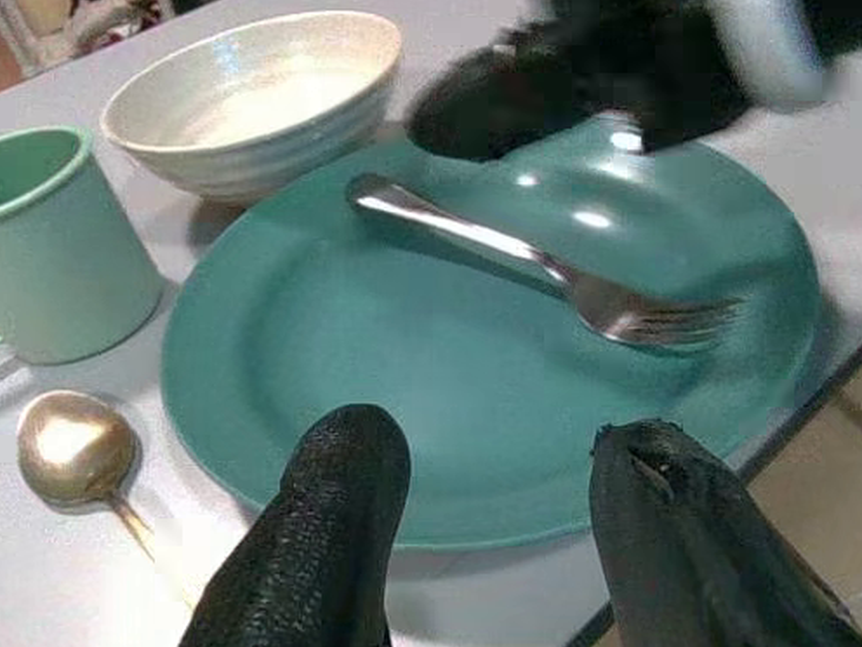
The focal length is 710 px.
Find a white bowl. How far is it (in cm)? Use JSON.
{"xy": [251, 94], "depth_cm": 40.6}
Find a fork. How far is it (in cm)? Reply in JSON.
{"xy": [546, 266], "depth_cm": 27.5}
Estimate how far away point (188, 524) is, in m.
0.239
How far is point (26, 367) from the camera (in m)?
0.316
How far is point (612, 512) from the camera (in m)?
0.093
